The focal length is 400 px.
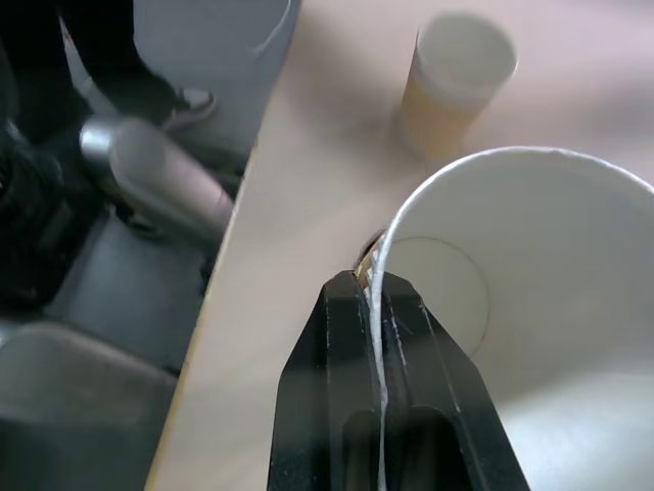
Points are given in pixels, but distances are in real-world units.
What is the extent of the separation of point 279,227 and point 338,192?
2.20 inches

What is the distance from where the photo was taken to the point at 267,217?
31.0 centimetres

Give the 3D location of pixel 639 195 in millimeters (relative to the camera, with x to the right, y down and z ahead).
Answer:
(65, -10, 81)

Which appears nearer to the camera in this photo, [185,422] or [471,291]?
[471,291]

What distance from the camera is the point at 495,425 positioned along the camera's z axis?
57 mm

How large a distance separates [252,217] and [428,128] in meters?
0.153

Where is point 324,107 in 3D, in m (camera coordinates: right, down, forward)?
(0.002, -0.121, 0.351)

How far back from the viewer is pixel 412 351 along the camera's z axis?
0.064m

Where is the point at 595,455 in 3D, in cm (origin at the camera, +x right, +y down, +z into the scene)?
(7.4, 5.7, 10.8)

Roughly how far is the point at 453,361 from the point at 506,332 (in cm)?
9.3

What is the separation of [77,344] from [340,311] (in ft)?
1.366

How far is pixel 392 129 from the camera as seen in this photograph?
0.349 meters

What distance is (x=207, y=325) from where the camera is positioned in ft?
0.907

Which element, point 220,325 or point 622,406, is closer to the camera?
point 622,406

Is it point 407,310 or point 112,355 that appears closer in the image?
point 407,310

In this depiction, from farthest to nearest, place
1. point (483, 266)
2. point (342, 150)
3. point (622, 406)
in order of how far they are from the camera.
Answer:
point (342, 150) → point (483, 266) → point (622, 406)

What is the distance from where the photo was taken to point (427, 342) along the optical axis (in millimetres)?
65

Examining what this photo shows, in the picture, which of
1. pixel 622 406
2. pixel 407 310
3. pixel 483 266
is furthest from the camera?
pixel 483 266

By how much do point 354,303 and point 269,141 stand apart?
0.282m

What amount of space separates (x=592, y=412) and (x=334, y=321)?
9.3 cm

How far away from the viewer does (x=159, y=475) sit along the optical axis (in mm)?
242

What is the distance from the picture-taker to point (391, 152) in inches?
13.40

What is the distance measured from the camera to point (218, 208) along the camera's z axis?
49.7 centimetres
